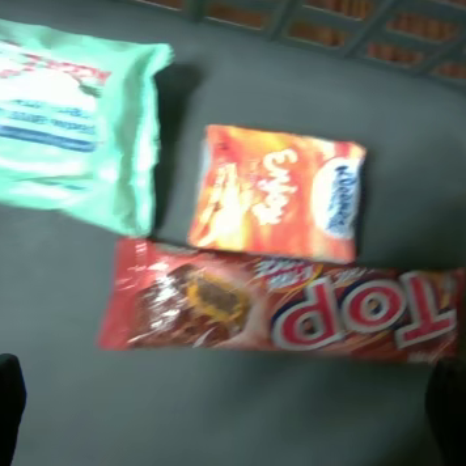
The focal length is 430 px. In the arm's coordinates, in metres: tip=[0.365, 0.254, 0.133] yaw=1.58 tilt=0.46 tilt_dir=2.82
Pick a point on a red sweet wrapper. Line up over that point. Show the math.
Red sweet wrapper: at (197, 297)
Spot straight below the gripper: (185, 301)
Gap right in the image: about 0.006 m
Gap up in the image: about 0.001 m
Image right, in the arm's axes = (cos(yaw), sin(yaw)) = (cos(1.58), sin(1.58)) = (-0.009, 1.000)
Image up, in the arm's axes = (-sin(yaw), cos(yaw)) = (-1.000, -0.009)
Move = gap right * image right + gap up * image up = 0.006 * (-0.009, 1.000) + 0.001 * (-1.000, -0.009) = (-0.001, 0.006) m
Goal = tip + move = (0.365, 0.254) + (-0.001, 0.006) = (0.364, 0.260) m
Distance to move = sqrt((-0.001)^2 + 0.006^2) = 0.006 m
Lined up to begin with (within 0.02 m)? 0.006 < 0.02, so yes
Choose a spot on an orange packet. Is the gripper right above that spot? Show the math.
Orange packet: at (280, 185)
Spot straight below the gripper: (185, 301)
Gap right in the image: about 0.039 m
Gap up in the image: about 0.051 m
Image right, in the arm's axes = (cos(yaw), sin(yaw)) = (cos(1.58), sin(1.58)) = (-0.009, 1.000)
Image up, in the arm's axes = (-sin(yaw), cos(yaw)) = (-1.000, -0.009)
Move = gap right * image right + gap up * image up = 0.039 * (-0.009, 1.000) + 0.051 * (-1.000, -0.009) = (-0.051, 0.039) m
Goal = tip + move = (0.365, 0.254) + (-0.051, 0.039) = (0.314, 0.293) m
Distance to move = sqrt((-0.051)^2 + 0.039^2) = 0.064 m
Lined up (within 0.02 m)? 0.064 >= 0.02, so no
